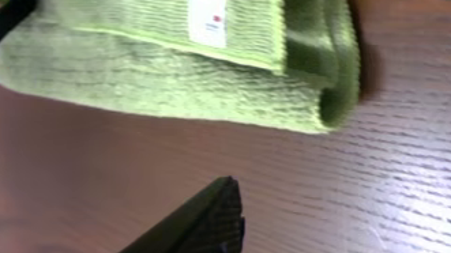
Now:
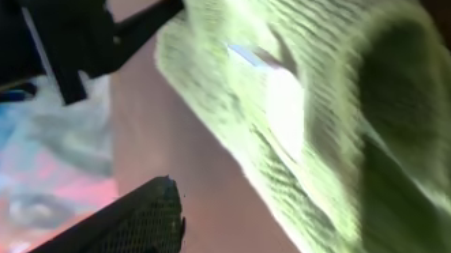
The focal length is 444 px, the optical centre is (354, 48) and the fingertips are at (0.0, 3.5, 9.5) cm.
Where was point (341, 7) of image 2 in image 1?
out of view
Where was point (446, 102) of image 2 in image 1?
out of view
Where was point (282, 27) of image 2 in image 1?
out of view
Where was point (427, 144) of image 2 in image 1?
[311, 4]
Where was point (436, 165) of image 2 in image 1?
[319, 15]
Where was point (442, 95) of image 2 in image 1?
out of view
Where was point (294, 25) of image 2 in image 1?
out of view
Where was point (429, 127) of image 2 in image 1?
out of view
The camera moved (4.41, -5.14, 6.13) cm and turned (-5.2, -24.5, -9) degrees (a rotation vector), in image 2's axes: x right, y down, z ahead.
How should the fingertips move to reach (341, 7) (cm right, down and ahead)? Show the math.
In image 1: out of view, so can't triangulate
Depth ≈ 9.6 cm
Right of the camera = (x - centre x) · depth / focal length = (341 - 354) · 9.6 / 444 = -0.3 cm
Down from the camera = (y - centre y) · depth / focal length = (7 - 48) · 9.6 / 444 = -0.9 cm
Offset = (right, down, depth) - fingertips = (-0.3, -0.9, 9.6) - (0.0, 3.5, 9.5) = (-0.3, -4.4, 0.1) cm
Between the fingers? no
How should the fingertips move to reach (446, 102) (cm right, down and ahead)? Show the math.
In image 1: out of view, so can't triangulate
Depth ≈ 10.5 cm
Right of the camera = (x - centre x) · depth / focal length = (446 - 354) · 10.5 / 444 = 2.2 cm
Down from the camera = (y - centre y) · depth / focal length = (102 - 48) · 10.5 / 444 = 1.3 cm
Offset = (right, down, depth) - fingertips = (2.2, 1.3, 10.5) - (0.0, 3.5, 9.5) = (2.2, -2.2, 1.0) cm
Between the fingers? no
